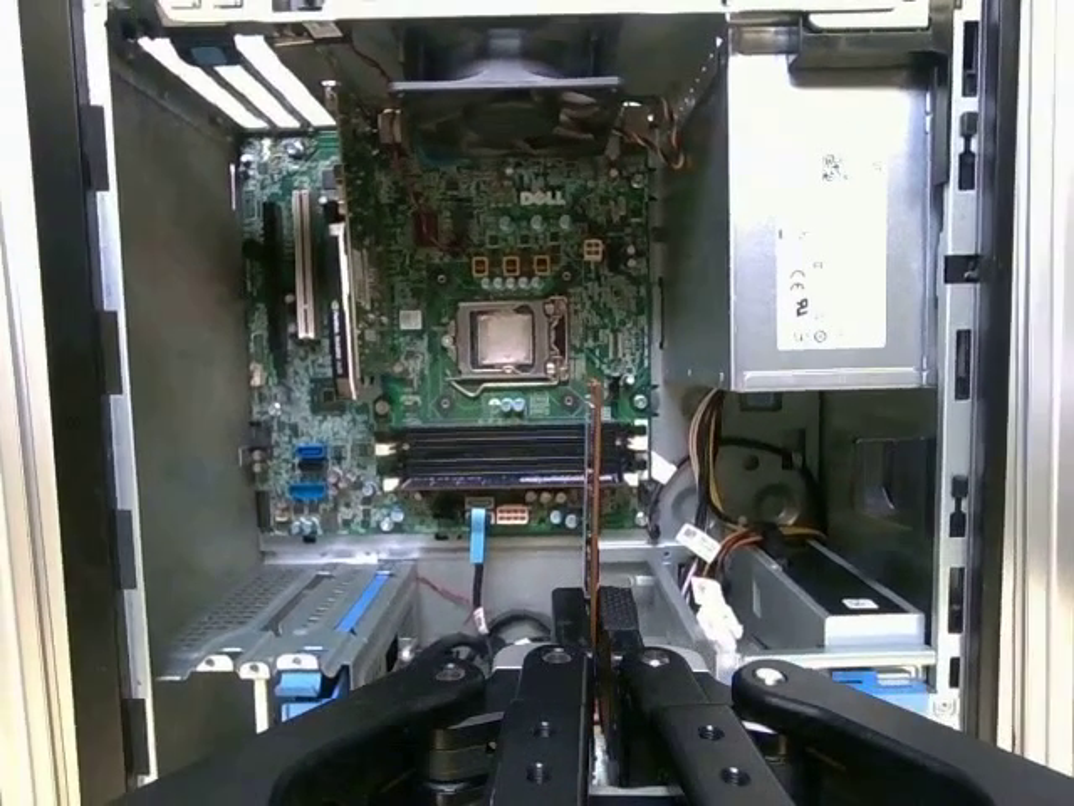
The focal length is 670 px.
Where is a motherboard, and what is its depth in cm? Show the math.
Position in the image: (442, 306)
Endpoints: (248, 328), (649, 321)
Size in the image = √((649 − 248)² + (328 − 321)²) = 401 px
True size ≈ 24.2 cm
Depth = focal length × true size ÷ size in the image = 670 × 24.2 ÷ 401 = 40.4 cm
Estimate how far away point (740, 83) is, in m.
0.25
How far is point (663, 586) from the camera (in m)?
0.35
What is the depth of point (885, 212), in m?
0.25
